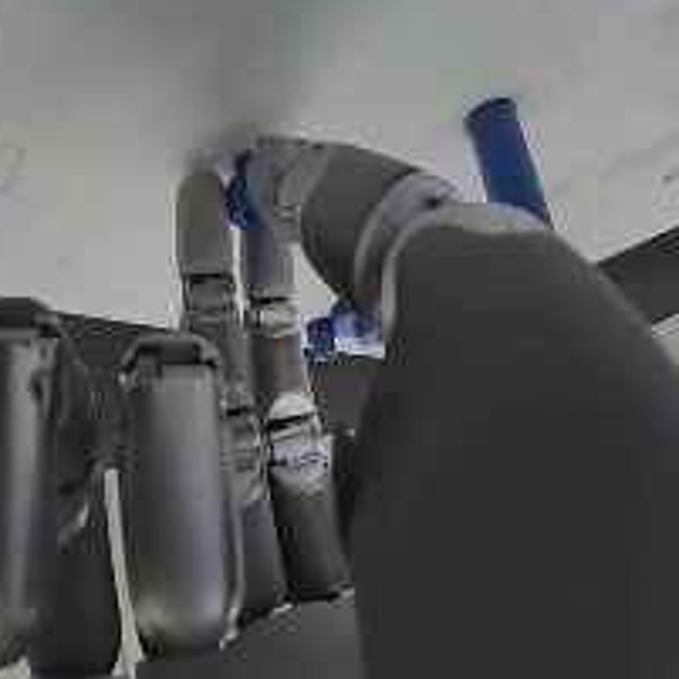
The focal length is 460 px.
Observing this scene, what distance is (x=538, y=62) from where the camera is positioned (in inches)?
4.92

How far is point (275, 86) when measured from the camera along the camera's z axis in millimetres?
118

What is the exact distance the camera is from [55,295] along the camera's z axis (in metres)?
0.19

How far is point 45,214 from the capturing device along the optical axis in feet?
0.45

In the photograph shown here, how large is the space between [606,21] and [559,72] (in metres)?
0.02

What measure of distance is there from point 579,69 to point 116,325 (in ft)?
0.81

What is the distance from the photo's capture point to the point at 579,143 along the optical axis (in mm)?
169

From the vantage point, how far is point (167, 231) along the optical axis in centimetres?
16.9

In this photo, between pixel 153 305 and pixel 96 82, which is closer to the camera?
pixel 96 82

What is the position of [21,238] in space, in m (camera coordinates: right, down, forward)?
(-0.119, -0.030, 0.144)

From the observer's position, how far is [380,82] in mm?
125

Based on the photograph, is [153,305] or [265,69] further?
[153,305]

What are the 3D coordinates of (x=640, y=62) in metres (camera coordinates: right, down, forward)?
(0.106, -0.079, 0.127)

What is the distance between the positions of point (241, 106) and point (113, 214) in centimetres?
6.2

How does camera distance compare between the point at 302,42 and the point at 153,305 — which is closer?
the point at 302,42

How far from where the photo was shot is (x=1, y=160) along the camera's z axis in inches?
4.33

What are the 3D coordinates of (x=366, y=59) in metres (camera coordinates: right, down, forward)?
(0.007, -0.062, 0.116)

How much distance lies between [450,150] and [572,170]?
7.4 centimetres

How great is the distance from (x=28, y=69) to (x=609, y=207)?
277 millimetres

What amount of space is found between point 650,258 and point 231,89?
1.444 ft

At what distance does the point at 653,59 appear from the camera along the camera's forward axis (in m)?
0.12
